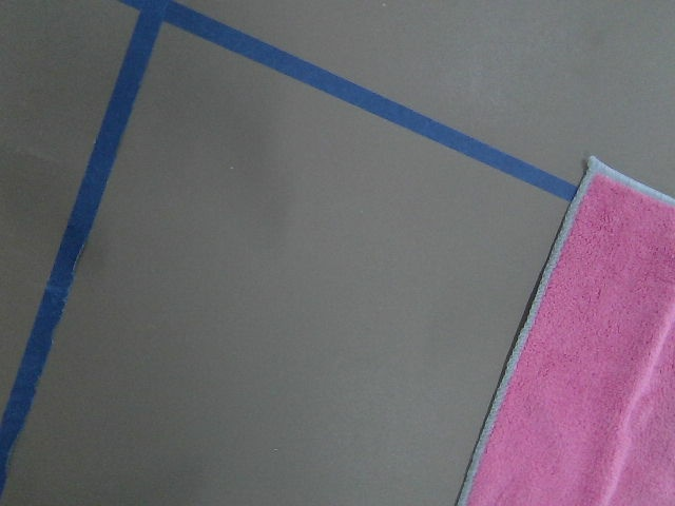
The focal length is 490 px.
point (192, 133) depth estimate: 24cm
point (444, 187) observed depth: 28cm
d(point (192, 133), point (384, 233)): 11cm
